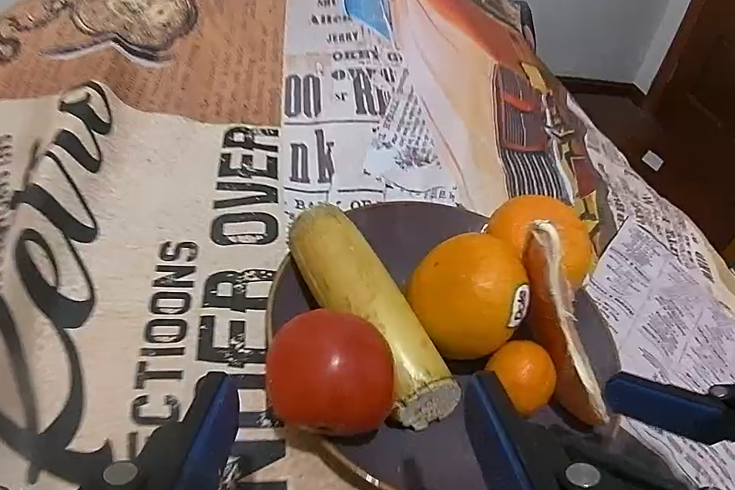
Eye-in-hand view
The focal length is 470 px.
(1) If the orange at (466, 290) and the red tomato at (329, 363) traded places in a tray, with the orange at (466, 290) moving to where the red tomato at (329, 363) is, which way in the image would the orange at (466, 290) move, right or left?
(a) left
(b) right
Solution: (a)
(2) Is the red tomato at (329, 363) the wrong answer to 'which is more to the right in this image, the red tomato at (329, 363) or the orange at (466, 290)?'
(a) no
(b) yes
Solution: (b)
